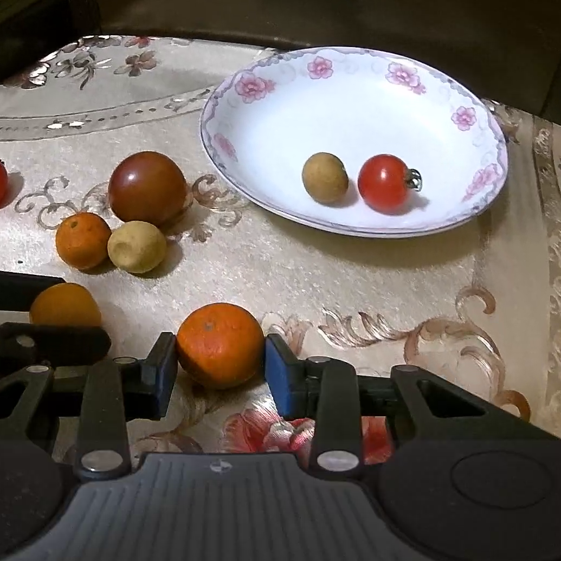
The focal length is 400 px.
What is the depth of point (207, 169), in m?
0.25
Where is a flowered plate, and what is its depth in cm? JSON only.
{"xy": [488, 125], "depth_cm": 19.7}
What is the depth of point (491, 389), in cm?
13.9
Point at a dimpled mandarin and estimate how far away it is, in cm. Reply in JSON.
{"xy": [221, 346], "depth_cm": 13.0}
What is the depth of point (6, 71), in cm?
37.3
